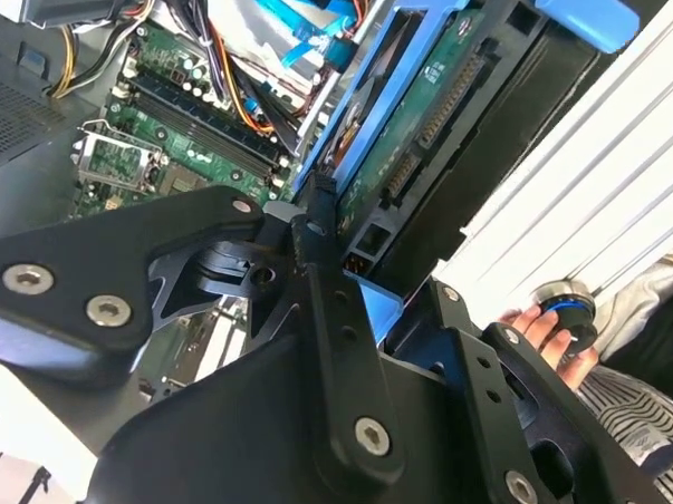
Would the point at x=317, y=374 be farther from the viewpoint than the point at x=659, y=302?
No
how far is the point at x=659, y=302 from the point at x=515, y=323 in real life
The Euclidean distance from the point at x=515, y=323 to the point at x=659, y=302 measures 42 cm.
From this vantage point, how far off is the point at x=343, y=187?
The point at x=343, y=187 appears at a camera distance of 15 cm.
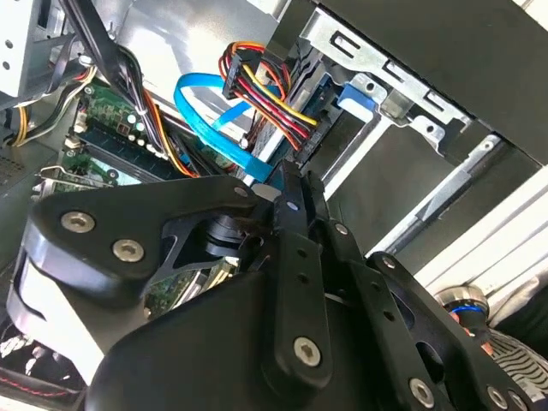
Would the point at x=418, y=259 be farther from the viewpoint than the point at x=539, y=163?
Yes
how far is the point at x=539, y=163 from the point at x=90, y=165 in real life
The Euclidean distance from the point at x=90, y=165 to the point at x=539, y=163 measures 36 cm.
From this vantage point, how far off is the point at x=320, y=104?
The point at x=320, y=104 appears at a camera distance of 16 cm.
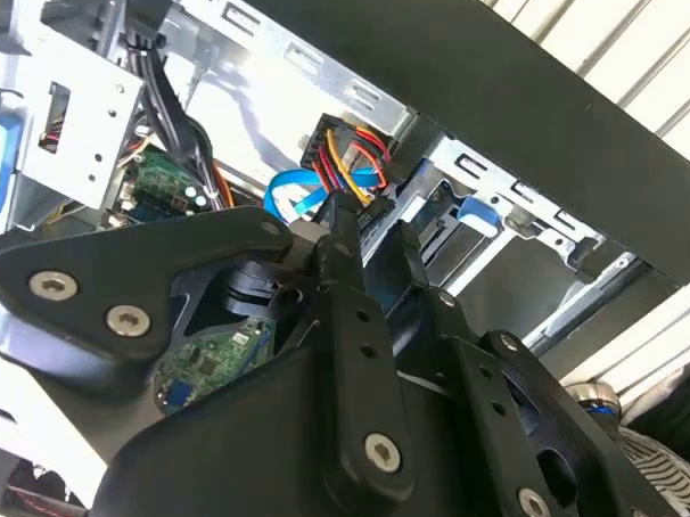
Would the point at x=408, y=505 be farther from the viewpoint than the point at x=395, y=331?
No
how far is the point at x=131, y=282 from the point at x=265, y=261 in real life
The Euclidean distance from the point at x=265, y=261 to the point at x=131, y=282 measures 4 cm.
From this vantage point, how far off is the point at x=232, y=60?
The point at x=232, y=60 appears at a camera distance of 30 cm.
